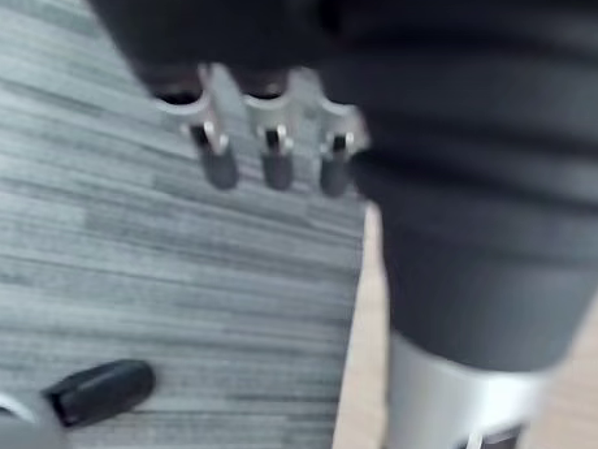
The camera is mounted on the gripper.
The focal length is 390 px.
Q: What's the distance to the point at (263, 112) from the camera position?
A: 133 mm
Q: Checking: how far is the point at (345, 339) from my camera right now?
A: 642 mm
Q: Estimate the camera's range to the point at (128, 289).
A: 549 mm
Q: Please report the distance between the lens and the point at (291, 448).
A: 570 mm
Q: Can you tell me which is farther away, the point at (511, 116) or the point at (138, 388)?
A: the point at (138, 388)
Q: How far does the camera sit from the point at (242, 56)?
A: 69 mm
